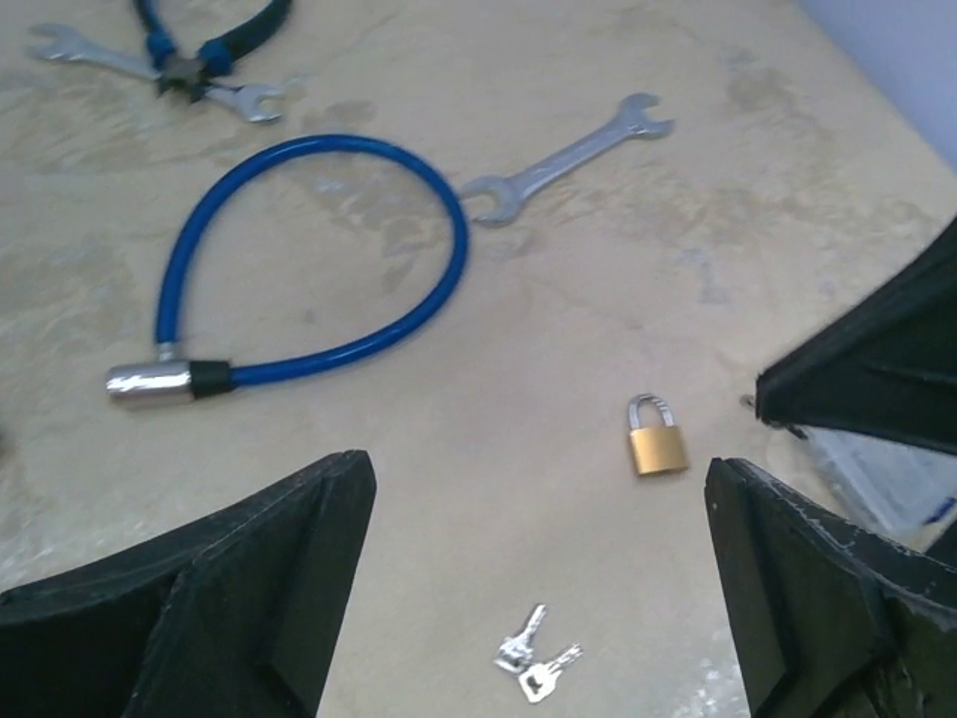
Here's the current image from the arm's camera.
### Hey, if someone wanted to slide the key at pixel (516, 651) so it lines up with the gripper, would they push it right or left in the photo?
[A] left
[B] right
B

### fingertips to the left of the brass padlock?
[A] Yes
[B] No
A

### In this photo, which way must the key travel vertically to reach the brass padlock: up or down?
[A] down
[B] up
B

